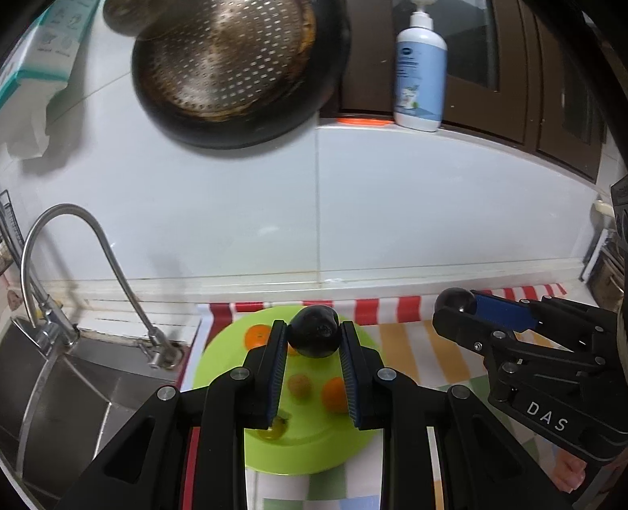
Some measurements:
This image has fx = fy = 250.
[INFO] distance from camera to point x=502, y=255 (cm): 33
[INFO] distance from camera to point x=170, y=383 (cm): 26
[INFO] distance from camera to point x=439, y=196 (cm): 27
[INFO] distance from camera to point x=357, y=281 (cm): 34
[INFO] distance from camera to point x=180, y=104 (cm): 17
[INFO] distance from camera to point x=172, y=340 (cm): 30
